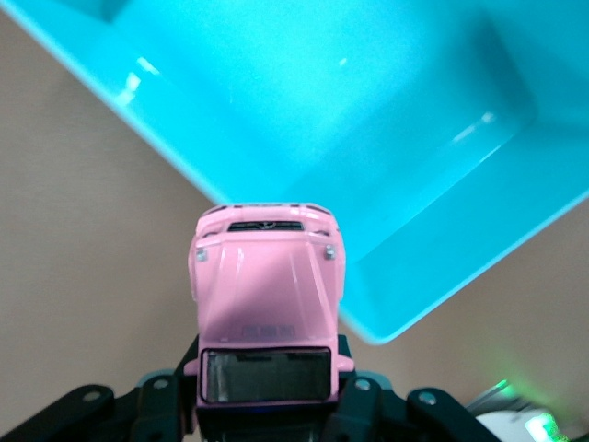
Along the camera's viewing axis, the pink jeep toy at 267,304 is 4 in out.
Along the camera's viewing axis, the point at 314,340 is 5 in out.
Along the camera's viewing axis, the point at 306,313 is 5 in out.
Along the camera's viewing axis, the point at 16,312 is 13 in out.
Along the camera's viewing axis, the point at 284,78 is 11 in out.
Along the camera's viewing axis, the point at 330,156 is 12 in out.
